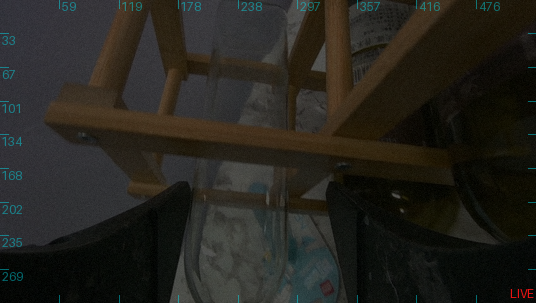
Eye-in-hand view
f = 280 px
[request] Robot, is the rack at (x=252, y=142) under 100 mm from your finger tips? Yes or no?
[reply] yes
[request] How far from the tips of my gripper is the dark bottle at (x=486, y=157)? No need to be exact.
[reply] 100 mm
